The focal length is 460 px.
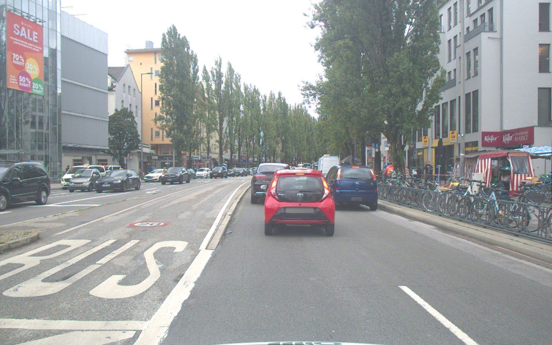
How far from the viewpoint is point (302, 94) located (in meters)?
39.4

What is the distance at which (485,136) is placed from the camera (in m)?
39.9

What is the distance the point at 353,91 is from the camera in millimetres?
37116

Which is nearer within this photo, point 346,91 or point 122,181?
point 122,181

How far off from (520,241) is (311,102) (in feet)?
102

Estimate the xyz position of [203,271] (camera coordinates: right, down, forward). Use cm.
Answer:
(-115, 144, 689)

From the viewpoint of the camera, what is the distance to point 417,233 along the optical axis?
11.0m

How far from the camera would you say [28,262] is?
723 cm

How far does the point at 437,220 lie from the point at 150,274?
8838 millimetres

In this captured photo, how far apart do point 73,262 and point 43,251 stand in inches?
52.7

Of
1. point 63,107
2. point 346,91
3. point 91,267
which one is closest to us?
point 91,267

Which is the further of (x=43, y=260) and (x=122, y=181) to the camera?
(x=122, y=181)

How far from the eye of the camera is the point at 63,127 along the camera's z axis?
59.0 m

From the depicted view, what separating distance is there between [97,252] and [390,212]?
11.8 metres

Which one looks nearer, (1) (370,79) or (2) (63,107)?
(1) (370,79)

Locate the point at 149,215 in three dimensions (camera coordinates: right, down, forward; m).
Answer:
(-3.91, 1.30, 13.86)

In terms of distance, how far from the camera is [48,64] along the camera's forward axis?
48065mm

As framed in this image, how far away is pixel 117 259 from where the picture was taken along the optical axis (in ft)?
25.1

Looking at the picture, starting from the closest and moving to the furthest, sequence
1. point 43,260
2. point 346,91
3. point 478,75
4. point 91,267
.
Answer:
point 91,267
point 43,260
point 346,91
point 478,75

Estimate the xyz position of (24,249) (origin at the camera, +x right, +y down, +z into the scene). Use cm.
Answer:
(-464, 139, 842)

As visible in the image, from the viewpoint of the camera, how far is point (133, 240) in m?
9.45

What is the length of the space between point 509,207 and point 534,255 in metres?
2.46

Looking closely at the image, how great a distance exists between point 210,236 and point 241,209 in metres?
6.39
